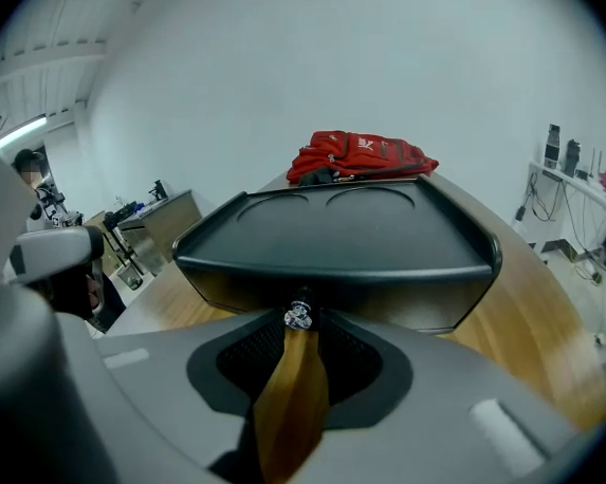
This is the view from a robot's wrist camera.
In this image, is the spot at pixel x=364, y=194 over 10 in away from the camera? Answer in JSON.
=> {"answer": false}
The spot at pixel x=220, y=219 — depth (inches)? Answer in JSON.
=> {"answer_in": 7}
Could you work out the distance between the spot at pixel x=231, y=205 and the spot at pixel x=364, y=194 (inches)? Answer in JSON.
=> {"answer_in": 6}
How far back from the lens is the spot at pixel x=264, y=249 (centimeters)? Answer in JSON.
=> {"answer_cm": 12}
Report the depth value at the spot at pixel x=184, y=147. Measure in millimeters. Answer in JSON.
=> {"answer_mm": 885}
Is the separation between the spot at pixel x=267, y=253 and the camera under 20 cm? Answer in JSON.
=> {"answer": true}
